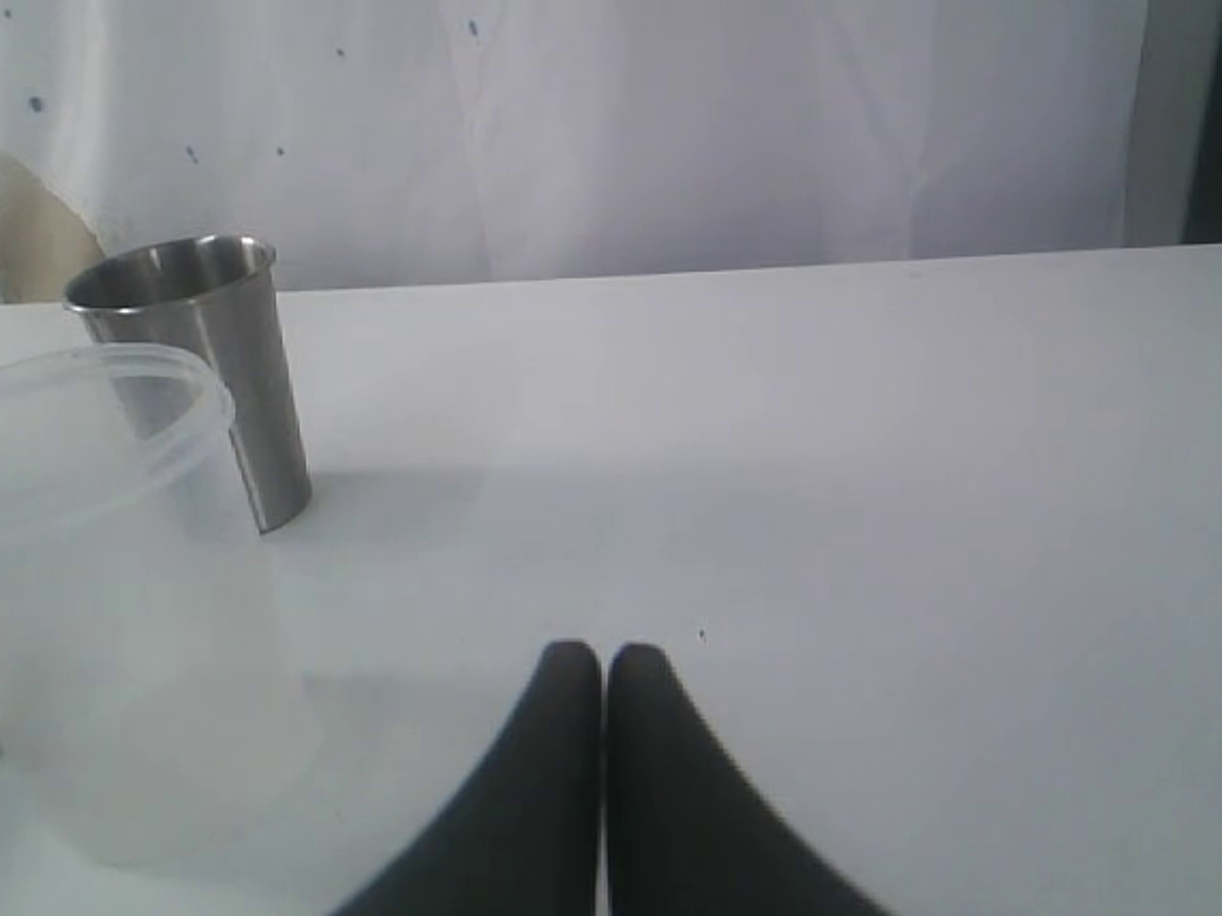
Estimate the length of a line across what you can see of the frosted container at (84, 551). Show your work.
Physical size ≈ 14.7 cm
Edges: (36, 360), (166, 853)
Size in pixels = sqrt((166 - 36)^2 + (853 - 360)^2) = 510 px
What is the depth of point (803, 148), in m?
0.703
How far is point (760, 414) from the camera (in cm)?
53.2
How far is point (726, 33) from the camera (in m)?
0.673
